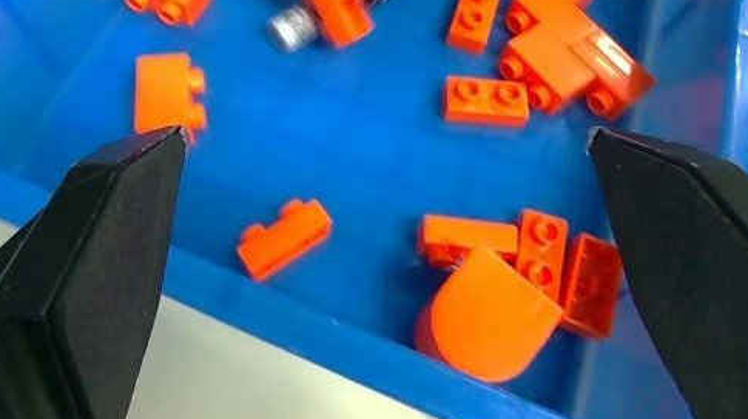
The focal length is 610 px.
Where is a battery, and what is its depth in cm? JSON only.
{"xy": [290, 28], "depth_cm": 22.5}
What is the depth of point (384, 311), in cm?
18.8
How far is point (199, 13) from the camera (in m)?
0.237
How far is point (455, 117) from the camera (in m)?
0.220
